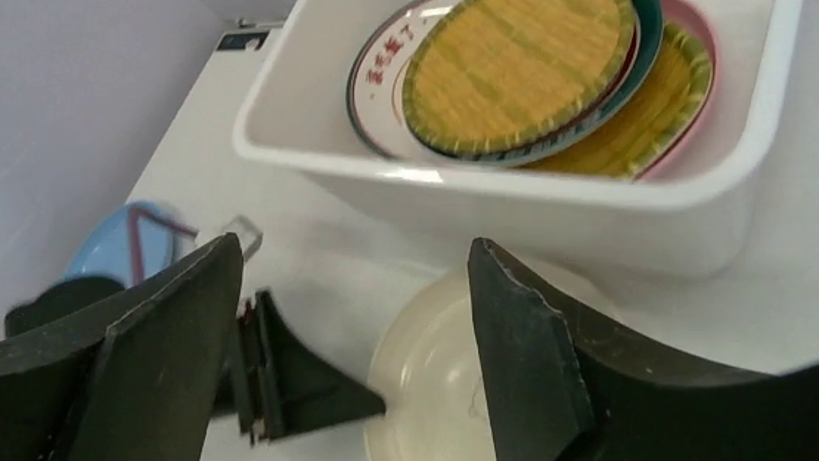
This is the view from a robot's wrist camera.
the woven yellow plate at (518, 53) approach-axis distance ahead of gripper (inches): 10
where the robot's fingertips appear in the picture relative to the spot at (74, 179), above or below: below
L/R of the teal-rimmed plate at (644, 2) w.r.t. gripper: right
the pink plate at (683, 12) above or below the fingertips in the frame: above
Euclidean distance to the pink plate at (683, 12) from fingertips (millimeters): 336
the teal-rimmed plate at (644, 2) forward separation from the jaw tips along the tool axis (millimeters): 254
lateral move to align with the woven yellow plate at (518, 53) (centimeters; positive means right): 11
